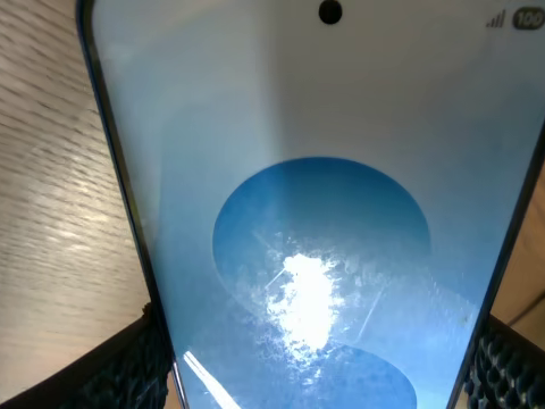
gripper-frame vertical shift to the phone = up 57 mm
